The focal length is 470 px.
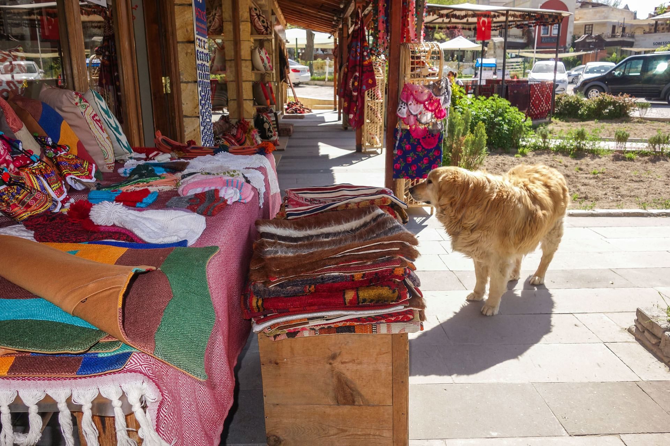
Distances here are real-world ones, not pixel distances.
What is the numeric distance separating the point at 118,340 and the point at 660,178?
27.7 feet

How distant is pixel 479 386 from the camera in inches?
107

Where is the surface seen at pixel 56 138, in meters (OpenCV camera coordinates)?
(-1.62, -0.49, 2.76)

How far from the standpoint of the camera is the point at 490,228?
3.28 m

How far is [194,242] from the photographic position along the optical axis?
1845 millimetres

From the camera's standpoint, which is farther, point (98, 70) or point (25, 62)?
point (98, 70)

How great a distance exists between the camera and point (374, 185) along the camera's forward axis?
7.18 m

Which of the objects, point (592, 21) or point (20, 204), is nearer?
point (20, 204)

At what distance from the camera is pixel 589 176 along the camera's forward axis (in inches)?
296

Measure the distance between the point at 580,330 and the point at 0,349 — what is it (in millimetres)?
3385

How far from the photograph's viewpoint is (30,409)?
1.21 meters

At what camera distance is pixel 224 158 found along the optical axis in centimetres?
346

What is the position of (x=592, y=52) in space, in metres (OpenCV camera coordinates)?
(20.84, -13.78, 38.38)

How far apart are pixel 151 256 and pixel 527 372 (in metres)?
2.31

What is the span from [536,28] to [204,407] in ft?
165

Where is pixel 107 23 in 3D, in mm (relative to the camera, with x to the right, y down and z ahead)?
(-2033, -1784, 4238)

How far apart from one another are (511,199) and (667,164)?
22.2ft

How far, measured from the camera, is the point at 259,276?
71.2 inches

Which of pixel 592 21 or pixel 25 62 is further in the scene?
pixel 592 21

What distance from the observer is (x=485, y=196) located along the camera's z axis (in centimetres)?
326

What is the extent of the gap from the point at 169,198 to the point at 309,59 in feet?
120

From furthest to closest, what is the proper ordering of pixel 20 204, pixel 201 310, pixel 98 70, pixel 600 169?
pixel 600 169, pixel 98 70, pixel 20 204, pixel 201 310

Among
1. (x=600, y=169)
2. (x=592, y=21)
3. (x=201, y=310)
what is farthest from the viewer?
(x=592, y=21)
